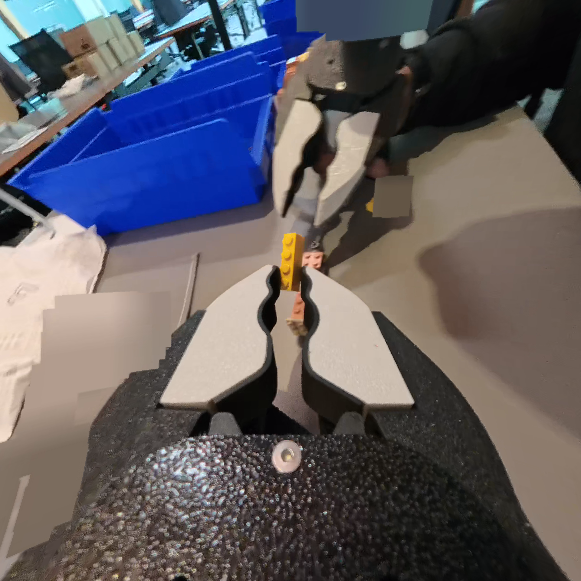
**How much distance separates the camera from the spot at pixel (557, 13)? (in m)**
Around 0.229 metres.

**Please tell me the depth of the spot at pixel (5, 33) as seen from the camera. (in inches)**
Around 157.5 inches.

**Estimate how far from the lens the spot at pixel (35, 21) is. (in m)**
Around 4.171 metres.

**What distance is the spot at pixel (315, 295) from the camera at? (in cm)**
Around 10.2 centimetres.

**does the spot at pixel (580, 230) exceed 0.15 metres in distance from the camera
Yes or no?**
Yes.

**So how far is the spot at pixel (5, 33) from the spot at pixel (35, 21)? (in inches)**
Around 20.9 inches.

